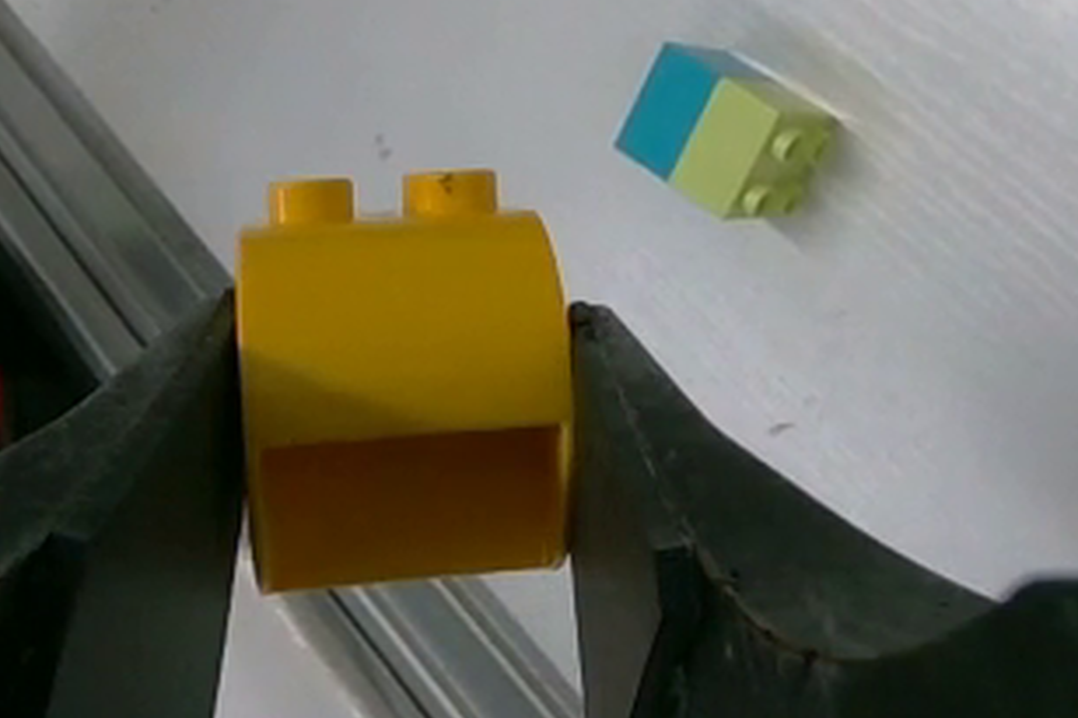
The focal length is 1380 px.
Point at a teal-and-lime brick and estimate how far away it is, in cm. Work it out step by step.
Location: (715, 124)
Opposite edges: (646, 87), (807, 186)
Apparent size = sqrt((807 - 646)**2 + (186 - 87)**2) = 189 px
Real size ~ 4.9 cm
Distance from the camera = focal length * real size / apparent size = 1380 * 4.9 / 189 = 35.8 cm
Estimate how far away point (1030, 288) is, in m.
0.327
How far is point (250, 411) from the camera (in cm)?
13.0
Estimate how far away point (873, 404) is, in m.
0.351
